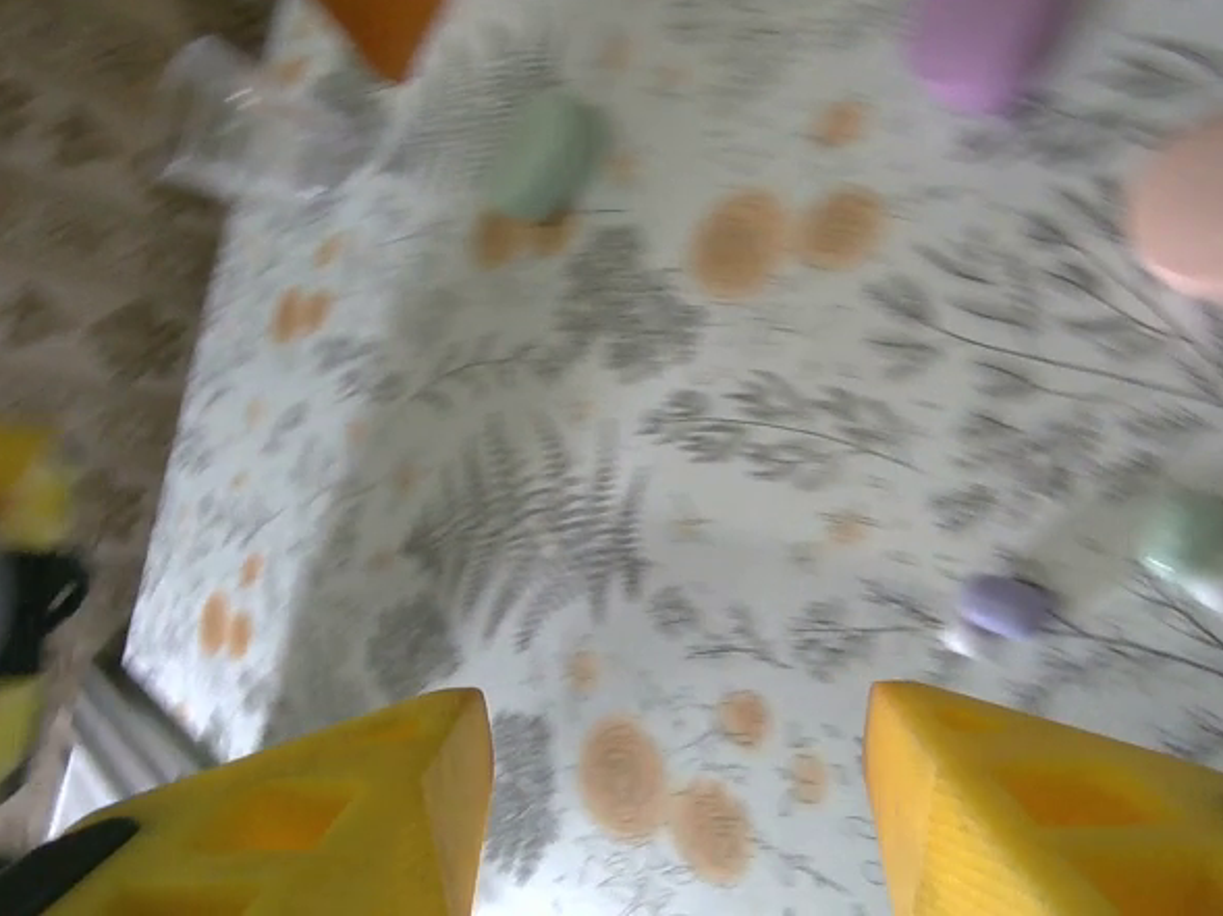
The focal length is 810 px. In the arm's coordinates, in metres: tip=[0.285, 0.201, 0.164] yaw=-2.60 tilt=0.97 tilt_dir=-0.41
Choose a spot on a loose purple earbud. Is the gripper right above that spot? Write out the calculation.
Loose purple earbud: at (1006, 605)
Going straight down, the gripper lands at: (1057, 688)
Error right in the picture ≈ -0.006 m
Error up in the picture ≈ 0.020 m
Picture right, in the arm's axes = (cos(yaw), sin(yaw)) = (cos(-2.60), sin(-2.60)) = (-0.857, -0.516)
Picture up, in the arm's axes = (-sin(yaw), cos(yaw)) = (0.516, -0.857)
Move = error right * picture right + error up * picture up = -0.006 * (-0.857, -0.516) + 0.020 * (0.516, -0.857) = (0.015, -0.014) m
New position = tip + move = (0.285, 0.201) + (0.015, -0.014) = (0.300, 0.187) m
Length of the move = sqrt(0.015^2 + (-0.014)^2) = 0.021 m
Lined up (within 0.02 m)? 0.021 >= 0.02, so no
